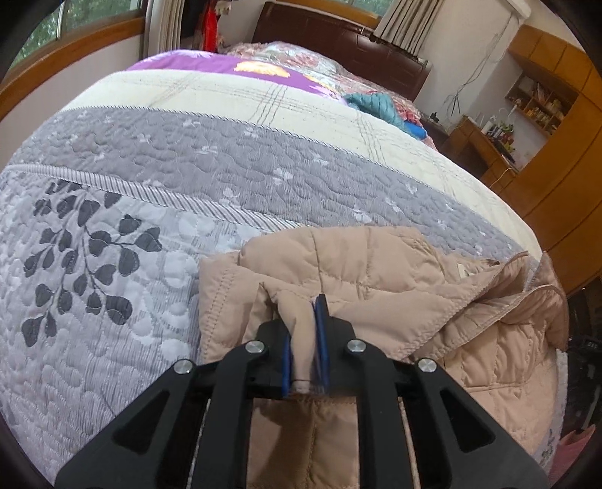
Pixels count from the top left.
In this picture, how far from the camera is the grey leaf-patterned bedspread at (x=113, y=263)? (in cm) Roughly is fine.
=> 13 centimeters
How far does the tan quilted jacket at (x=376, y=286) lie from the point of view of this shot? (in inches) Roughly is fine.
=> 7 inches
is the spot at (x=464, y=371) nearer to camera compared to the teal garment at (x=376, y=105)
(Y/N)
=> Y
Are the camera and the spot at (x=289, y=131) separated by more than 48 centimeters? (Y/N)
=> N
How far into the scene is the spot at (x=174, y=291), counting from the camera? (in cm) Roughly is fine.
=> 13 centimeters
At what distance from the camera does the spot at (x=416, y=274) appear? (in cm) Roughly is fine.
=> 19 centimeters
